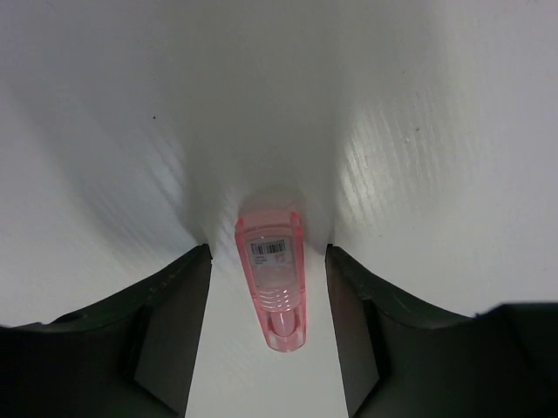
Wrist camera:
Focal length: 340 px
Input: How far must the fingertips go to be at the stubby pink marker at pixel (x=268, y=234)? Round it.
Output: 2 cm.
